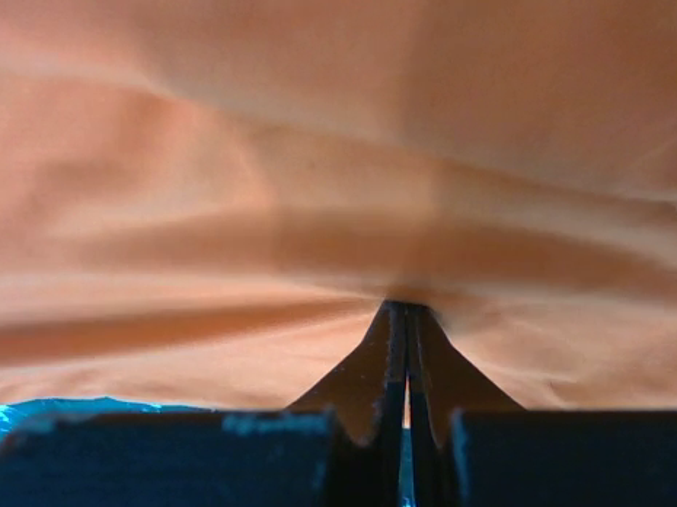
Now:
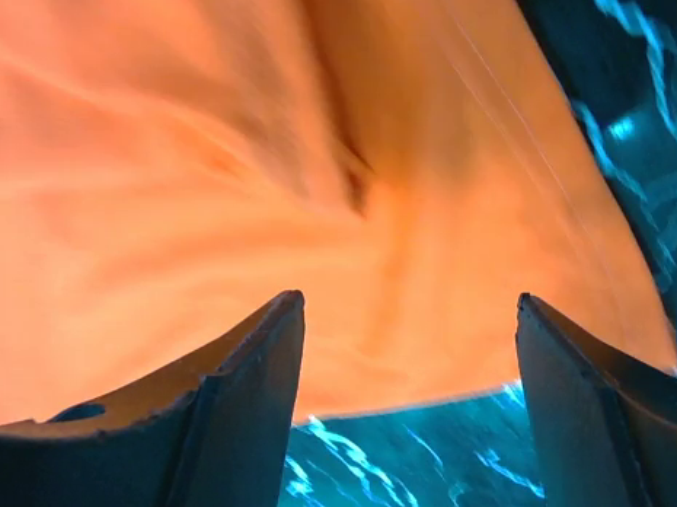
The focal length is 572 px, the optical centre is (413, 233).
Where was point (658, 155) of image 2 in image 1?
out of view
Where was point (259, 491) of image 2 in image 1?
on the gripper
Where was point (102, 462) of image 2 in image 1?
on the gripper
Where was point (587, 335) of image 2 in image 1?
on the gripper
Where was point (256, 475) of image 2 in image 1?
on the gripper
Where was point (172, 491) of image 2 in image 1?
on the gripper
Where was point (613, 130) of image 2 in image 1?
out of view
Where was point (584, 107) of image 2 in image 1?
out of view
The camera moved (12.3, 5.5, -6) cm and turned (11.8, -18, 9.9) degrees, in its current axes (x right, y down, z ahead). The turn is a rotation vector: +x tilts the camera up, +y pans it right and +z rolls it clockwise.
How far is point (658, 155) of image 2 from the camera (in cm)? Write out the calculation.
Match in image 1: out of view, so can't triangulate
Depth: about 14.8 cm
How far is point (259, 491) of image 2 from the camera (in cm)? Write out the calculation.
Match in image 1: it moves with the camera, so can't triangulate
Depth: about 10.8 cm
